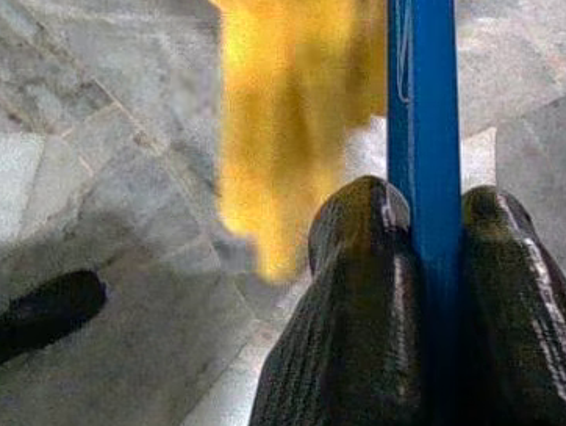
distance camera pixel [158, 207]
No need to be exact.
About 83 centimetres.
Give the depth of pixel [97, 321] relative to the camera. No need to be exact.
About 78 centimetres.
Which one is closer to the lens, pixel [196, 227] or pixel [374, 223], in this image?
Pixel [374, 223].
I want to know how far pixel [124, 127] is from the camera. No need to be exact.
About 87 centimetres.
Please tell me the depth of pixel [61, 180] as seen from the camera. No need to be exact.
About 85 centimetres.
In this picture, how far from the camera is pixel [490, 154]? No need to be exact.
About 83 centimetres.
